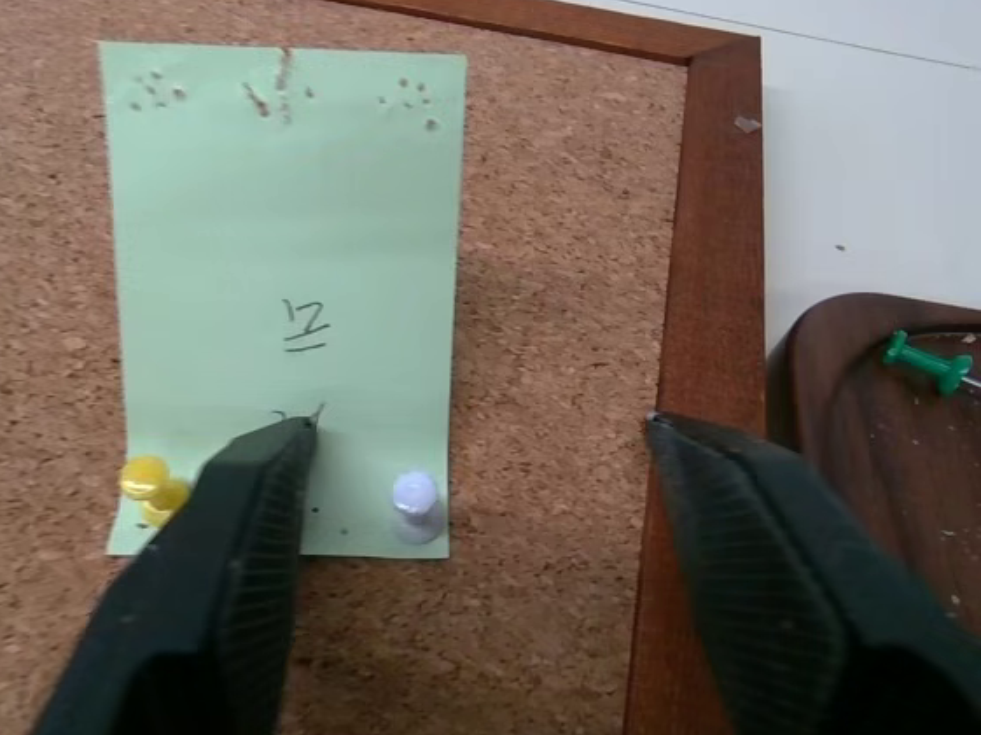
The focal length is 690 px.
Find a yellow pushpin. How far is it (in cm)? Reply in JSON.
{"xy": [142, 480], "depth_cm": 9.4}
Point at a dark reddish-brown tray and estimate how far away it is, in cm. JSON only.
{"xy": [875, 464], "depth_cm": 11.8}
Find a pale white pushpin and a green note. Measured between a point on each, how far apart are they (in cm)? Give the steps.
Pale white pushpin: at (415, 496), depth: about 9.7 cm
Green note: at (287, 287), depth: about 10.3 cm
Offset in the image plane: about 3.6 cm
Depth offset = 10.3 - 9.7 = 0.6 cm
Total distance = sqrt(offset in the image plane^2 + depth offset^2) = sqrt(3.6^2 + 0.6^2) = 3.6 cm
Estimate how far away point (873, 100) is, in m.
0.198
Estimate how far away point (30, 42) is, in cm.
17.4
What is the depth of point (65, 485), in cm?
10.6
